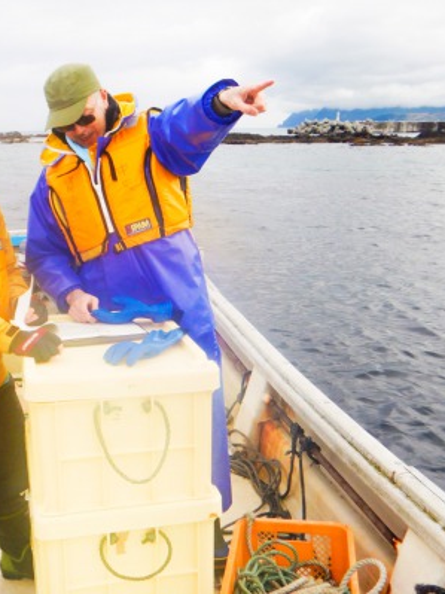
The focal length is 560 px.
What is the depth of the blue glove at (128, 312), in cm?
259.8
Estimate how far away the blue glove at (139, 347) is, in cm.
202.9
